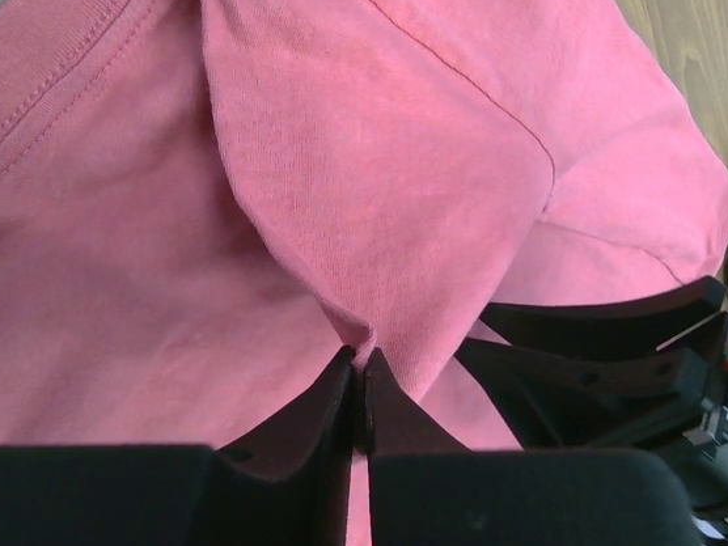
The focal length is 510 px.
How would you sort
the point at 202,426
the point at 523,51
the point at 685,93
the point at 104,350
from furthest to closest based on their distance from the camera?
the point at 685,93
the point at 523,51
the point at 202,426
the point at 104,350

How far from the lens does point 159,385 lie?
196mm

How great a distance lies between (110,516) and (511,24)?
0.828 ft

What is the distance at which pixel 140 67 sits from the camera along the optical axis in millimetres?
158

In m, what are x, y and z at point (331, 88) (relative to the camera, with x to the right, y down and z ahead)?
(-0.011, -0.064, 0.182)

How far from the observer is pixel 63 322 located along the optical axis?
6.58 inches

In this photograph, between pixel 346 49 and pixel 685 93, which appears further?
pixel 685 93

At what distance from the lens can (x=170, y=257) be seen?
0.182 metres

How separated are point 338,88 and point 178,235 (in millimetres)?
76

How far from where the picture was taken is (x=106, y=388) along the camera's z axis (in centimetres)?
18.3

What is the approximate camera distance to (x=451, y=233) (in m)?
0.207

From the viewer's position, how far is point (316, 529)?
5.9cm

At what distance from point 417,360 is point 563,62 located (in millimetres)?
184

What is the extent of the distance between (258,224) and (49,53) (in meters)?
0.073

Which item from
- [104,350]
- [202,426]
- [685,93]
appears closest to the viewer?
[104,350]

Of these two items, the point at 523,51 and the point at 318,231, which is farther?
the point at 523,51

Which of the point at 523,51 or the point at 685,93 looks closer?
the point at 523,51

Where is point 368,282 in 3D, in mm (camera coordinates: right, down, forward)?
(2, 3, 186)

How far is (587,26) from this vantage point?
274 mm

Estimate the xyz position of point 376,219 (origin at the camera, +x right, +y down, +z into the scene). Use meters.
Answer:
(0.005, -0.020, 0.193)

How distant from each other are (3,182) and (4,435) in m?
0.080

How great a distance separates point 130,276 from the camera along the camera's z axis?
6.93 inches

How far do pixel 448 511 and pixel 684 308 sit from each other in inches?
9.28
